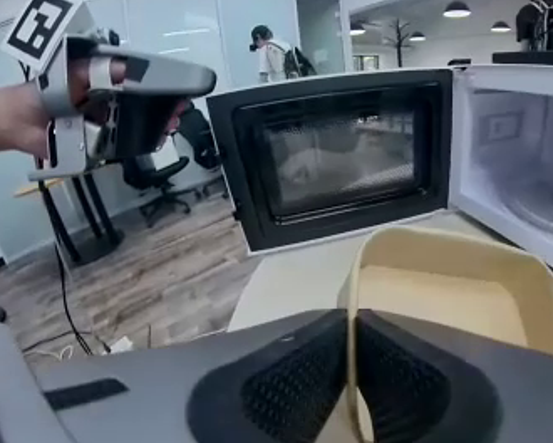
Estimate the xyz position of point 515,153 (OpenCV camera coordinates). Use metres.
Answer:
(0.472, -0.128, 0.347)

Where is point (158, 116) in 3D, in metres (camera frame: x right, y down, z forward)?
(-0.122, -0.099, 0.243)

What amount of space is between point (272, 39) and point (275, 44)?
0.431 feet

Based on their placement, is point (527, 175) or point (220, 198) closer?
point (527, 175)

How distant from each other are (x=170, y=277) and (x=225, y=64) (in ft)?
8.847

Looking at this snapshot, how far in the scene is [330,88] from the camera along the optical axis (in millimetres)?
293

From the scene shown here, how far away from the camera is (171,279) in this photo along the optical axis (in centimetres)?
176.9

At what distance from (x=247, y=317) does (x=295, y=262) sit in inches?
4.52

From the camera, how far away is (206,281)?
1670mm

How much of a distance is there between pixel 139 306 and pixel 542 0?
10.461 ft

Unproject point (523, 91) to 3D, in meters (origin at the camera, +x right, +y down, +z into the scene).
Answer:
(0.269, -0.144, 0.170)

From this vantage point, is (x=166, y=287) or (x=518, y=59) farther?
(x=166, y=287)

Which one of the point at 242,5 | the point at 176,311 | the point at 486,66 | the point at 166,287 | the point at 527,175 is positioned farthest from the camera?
the point at 242,5

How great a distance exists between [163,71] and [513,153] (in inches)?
23.19

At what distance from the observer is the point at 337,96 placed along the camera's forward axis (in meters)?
0.299

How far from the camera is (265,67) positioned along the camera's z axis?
214.1 centimetres

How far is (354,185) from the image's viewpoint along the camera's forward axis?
37.7cm

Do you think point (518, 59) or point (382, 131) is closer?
point (518, 59)

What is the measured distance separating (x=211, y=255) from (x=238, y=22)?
2.999 meters

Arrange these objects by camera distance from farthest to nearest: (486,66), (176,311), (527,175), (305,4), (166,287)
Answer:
1. (305,4)
2. (166,287)
3. (176,311)
4. (527,175)
5. (486,66)

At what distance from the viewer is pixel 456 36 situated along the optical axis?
335.1 cm

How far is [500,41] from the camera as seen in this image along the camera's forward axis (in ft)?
9.169

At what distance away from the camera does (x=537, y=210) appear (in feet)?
0.811
